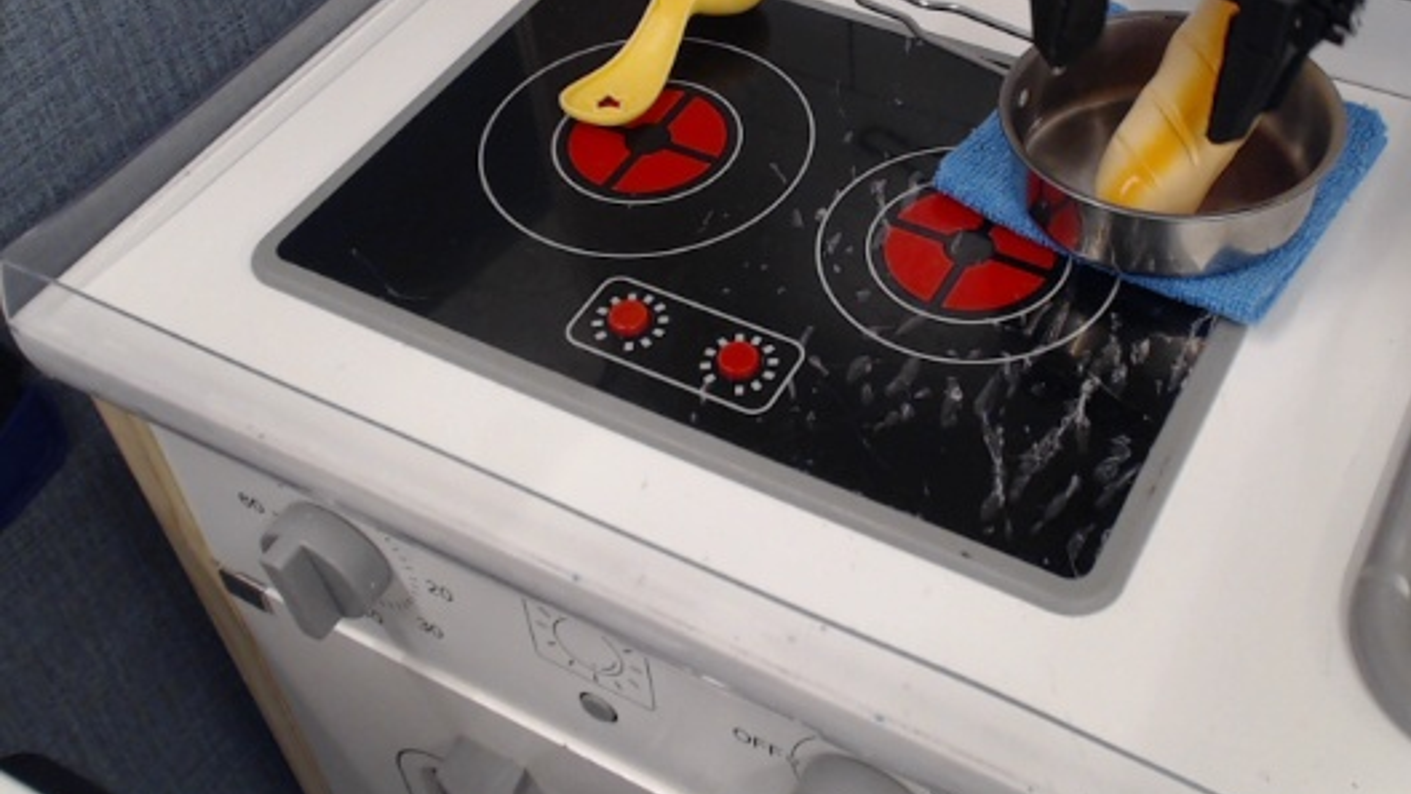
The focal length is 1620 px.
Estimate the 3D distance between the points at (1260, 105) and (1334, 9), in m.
0.03
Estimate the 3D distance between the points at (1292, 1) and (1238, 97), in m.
0.03
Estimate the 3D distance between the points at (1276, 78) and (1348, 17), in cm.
2.4
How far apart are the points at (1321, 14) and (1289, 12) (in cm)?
1.1
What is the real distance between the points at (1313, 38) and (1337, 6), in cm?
2.6
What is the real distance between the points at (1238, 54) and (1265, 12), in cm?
1.6
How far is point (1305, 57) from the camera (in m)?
0.44
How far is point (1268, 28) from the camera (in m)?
0.41
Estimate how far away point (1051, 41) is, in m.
0.46
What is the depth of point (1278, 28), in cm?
41.1
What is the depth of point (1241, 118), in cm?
43.4
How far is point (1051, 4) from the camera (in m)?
0.45
